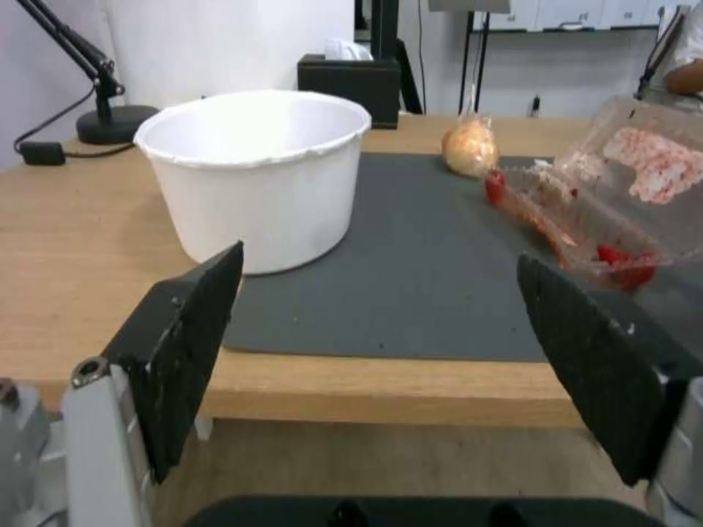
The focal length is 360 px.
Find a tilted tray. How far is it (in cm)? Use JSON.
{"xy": [586, 220], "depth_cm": 37.7}
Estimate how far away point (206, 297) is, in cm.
10.2
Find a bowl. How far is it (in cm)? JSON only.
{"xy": [256, 176], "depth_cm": 28.4}
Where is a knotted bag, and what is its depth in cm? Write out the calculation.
Position in the image: (471, 146)
Endpoints: (442, 153), (495, 140)
Span in pixels = √((495 - 442)² + (153 - 140)²) = 55 px
Physical span ≈ 7.4 cm
Depth = focal length · physical span / span in pixels = 360 · 7.4 / 55 = 48.4 cm
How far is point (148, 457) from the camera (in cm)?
7.9
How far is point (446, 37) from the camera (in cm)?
276.3
